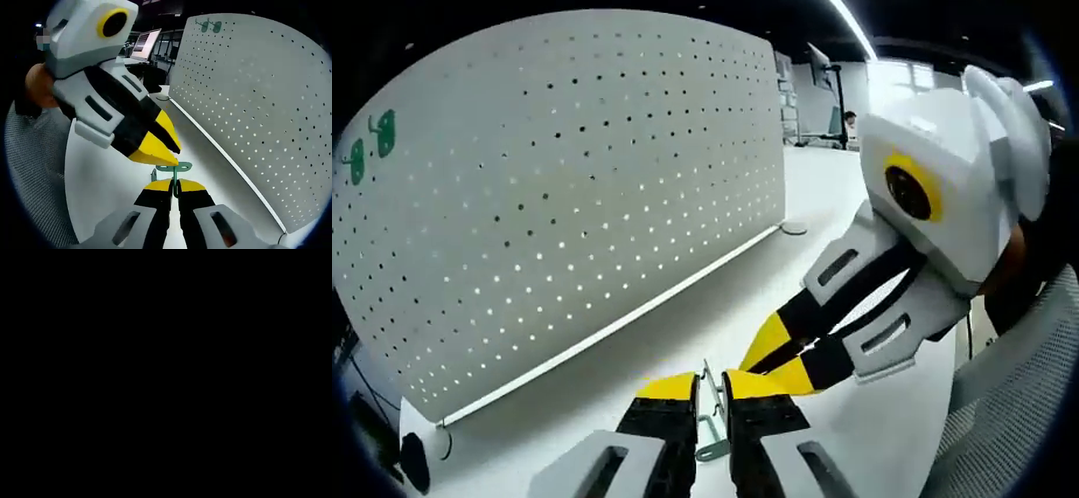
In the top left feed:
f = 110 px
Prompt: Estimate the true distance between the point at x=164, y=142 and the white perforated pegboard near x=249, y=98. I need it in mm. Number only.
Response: 201

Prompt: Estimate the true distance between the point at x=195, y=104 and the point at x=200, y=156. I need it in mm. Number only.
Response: 167

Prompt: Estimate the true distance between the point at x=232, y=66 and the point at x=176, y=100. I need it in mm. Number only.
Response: 252

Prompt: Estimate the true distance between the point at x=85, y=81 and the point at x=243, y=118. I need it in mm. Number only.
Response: 269

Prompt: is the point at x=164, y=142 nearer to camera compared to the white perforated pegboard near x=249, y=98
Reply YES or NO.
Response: YES

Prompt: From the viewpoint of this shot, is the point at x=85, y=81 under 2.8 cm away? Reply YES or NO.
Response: NO

